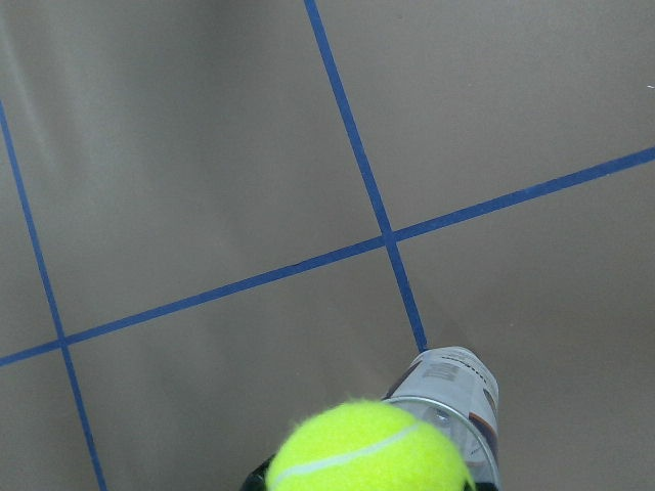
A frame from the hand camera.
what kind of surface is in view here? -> grayish tiled floor with blue lines
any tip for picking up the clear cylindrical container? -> grip it gently around its sides so it doesn't get crushed or roll away.
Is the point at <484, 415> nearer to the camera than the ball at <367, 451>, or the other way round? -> The ball at <367, 451> is in front.
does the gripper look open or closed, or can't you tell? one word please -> unclear
